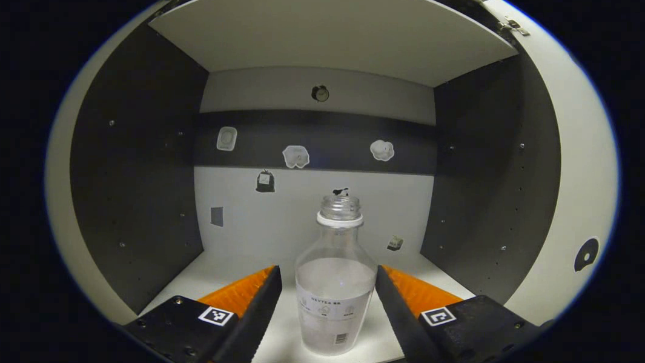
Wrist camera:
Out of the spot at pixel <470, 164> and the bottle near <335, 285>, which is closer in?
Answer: Comparing the spot at pixel <470, 164> and the bottle near <335, 285>, the smaller distance from the camera belongs to the bottle near <335, 285>.
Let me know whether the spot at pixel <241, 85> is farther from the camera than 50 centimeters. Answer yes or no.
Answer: no
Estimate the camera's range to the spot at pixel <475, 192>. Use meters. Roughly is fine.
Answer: The camera sees the spot at pixel <475, 192> at a depth of 0.24 meters.
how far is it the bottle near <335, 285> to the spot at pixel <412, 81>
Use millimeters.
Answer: A string stretched from the bottle near <335, 285> to the spot at pixel <412, 81> would measure 431 millimeters.
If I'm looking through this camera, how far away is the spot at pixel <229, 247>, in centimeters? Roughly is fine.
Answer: Relative to the camera, the spot at pixel <229, 247> sits at a depth of 35 centimeters.
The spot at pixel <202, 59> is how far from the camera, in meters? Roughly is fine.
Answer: Measured from the camera, the spot at pixel <202, 59> is 0.24 meters away.
